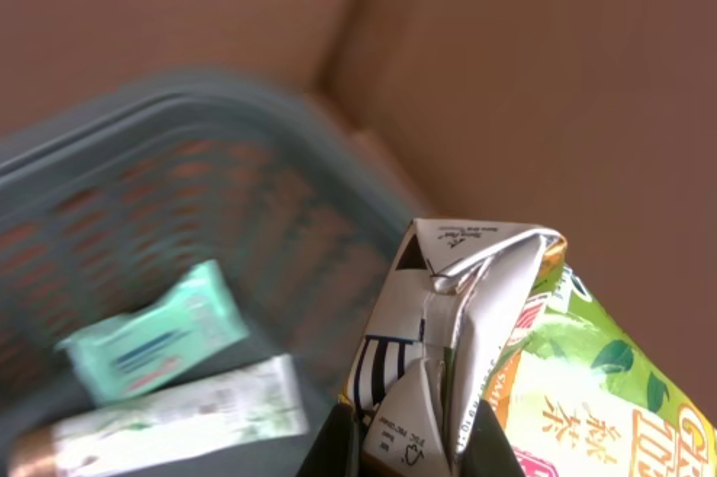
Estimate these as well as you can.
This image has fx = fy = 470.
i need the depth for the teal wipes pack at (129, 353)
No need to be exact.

16in

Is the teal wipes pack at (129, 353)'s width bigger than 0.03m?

yes

